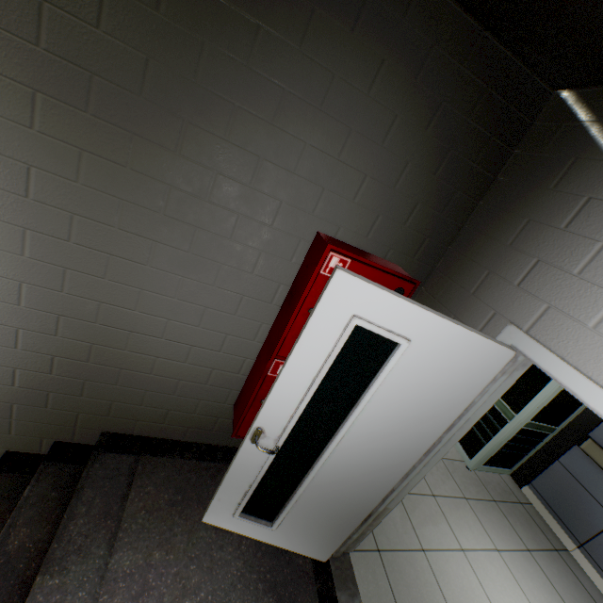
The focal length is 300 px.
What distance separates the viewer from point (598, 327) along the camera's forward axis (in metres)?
1.25

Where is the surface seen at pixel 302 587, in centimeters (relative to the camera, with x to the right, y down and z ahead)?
(1, 197, 207)

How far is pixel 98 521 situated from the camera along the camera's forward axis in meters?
1.91

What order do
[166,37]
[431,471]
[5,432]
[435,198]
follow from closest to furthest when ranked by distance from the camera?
[166,37] → [435,198] → [5,432] → [431,471]

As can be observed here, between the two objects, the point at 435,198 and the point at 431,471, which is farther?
the point at 431,471

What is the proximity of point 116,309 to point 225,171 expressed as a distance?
110 cm

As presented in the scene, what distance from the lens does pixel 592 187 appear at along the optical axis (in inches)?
55.8

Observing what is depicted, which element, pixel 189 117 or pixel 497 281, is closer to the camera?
pixel 189 117

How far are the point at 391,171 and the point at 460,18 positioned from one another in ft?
2.41

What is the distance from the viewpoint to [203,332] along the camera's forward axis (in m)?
2.10

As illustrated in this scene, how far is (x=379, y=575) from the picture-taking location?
7.73 ft

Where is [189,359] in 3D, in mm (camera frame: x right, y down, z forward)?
(-812, 422, 2193)

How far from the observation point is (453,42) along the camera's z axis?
1531 millimetres

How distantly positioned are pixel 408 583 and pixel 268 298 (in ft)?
8.31

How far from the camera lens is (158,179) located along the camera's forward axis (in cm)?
159

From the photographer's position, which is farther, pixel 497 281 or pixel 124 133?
pixel 497 281

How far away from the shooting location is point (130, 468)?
2236mm

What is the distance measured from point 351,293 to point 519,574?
11.9 ft

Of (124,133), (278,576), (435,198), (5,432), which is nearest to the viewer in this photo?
(124,133)

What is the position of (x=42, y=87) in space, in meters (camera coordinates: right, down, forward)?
(-1.15, -0.95, 1.33)

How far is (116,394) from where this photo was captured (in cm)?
223

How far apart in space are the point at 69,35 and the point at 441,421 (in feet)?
8.29

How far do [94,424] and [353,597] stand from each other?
230 centimetres
